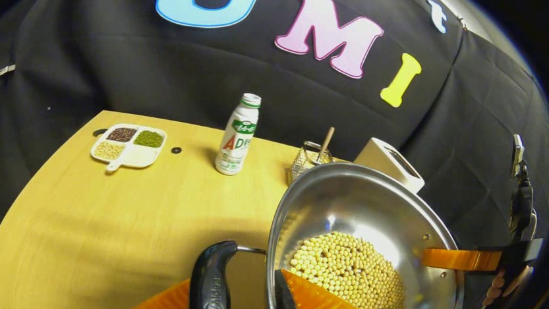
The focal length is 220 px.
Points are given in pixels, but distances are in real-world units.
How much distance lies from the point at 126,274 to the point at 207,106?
59.7 cm

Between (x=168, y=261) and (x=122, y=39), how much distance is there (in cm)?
66.4

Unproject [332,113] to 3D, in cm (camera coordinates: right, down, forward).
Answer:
(23.0, -18.4, 79.5)

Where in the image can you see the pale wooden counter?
[95, 226]

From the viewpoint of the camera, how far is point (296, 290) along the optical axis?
0.313 feet

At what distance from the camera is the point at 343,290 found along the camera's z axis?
0.165m

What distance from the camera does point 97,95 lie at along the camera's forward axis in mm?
470

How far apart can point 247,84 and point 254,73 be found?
0.046 metres

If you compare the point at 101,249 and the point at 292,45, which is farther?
the point at 292,45

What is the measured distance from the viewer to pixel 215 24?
0.498 metres

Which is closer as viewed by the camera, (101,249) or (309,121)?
(101,249)

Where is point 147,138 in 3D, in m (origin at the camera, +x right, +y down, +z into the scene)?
(-0.303, -0.052, 0.442)

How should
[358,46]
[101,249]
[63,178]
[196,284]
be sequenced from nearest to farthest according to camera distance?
1. [196,284]
2. [101,249]
3. [63,178]
4. [358,46]

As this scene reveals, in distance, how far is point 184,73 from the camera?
1.865ft

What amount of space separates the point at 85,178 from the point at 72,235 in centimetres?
14.5

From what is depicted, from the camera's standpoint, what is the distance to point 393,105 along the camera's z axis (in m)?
0.841

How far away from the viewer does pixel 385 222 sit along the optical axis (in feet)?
0.801

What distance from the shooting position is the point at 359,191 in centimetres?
23.6
